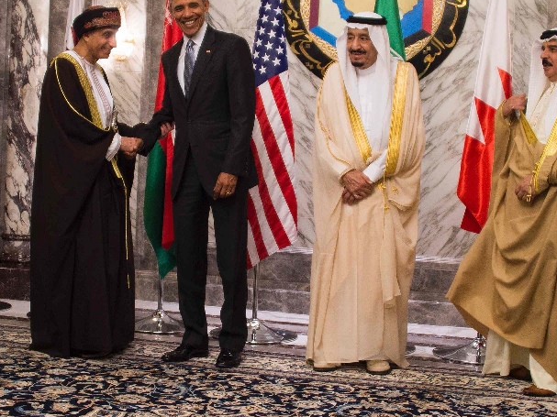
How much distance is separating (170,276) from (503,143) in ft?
10.9

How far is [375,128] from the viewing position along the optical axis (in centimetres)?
500

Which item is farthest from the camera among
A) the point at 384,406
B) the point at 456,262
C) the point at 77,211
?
the point at 456,262

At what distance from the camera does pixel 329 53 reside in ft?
23.6

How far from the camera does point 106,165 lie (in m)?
5.09

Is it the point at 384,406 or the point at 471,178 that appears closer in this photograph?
the point at 384,406

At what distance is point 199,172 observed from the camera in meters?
4.97

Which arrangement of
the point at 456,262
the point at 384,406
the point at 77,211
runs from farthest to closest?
the point at 456,262
the point at 77,211
the point at 384,406

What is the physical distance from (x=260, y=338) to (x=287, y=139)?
3.92 ft

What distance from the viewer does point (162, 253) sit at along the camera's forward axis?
603 cm

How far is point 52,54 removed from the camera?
7722 millimetres

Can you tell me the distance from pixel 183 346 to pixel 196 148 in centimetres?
104

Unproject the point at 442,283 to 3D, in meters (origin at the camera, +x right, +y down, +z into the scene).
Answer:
(1.18, 0.54, 6.90)

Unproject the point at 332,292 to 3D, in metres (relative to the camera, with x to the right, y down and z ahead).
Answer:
(0.27, 0.43, 4.90)

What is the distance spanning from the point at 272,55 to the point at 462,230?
6.76ft

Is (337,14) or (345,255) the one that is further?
(337,14)

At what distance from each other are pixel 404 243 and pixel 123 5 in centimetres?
368

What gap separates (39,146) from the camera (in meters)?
5.14

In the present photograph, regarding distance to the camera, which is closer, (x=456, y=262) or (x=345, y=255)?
(x=345, y=255)

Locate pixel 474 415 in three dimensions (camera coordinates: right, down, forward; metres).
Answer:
(0.83, 0.87, 4.06)

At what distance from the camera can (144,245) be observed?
757cm

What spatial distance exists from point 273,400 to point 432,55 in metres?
3.60

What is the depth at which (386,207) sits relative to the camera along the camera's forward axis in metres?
4.91
